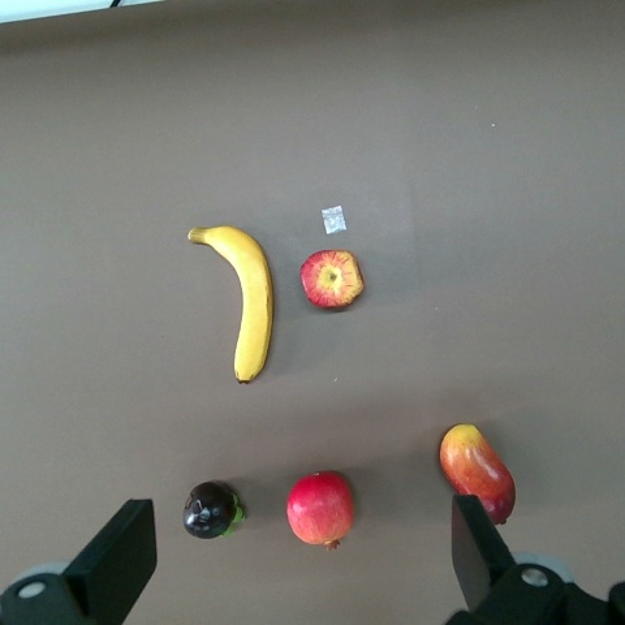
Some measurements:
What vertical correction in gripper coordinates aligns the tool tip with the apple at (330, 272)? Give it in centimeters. up: 7.7 centimeters
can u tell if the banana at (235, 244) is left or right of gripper left
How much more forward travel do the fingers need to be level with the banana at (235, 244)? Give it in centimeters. 42.0 centimeters
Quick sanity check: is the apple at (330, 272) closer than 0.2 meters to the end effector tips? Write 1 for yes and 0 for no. 0
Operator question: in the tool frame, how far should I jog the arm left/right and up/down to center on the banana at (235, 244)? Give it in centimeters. left: 10.8 centimeters, up: 11.0 centimeters
